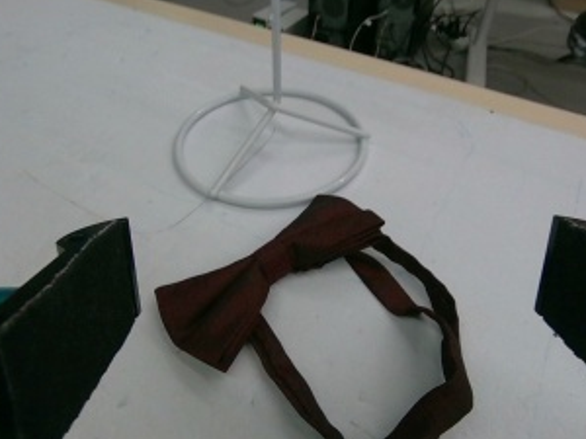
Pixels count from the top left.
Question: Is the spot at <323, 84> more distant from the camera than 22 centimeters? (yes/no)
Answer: Yes.

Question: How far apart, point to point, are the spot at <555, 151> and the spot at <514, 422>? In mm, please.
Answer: 205 millimeters

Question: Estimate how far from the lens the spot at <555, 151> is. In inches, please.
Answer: 11.8 inches or so.

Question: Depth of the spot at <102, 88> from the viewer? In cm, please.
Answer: 35.8 centimeters.

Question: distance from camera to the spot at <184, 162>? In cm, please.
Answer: Depth: 28.4 centimeters.

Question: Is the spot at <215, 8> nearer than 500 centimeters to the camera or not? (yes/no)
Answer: Yes.

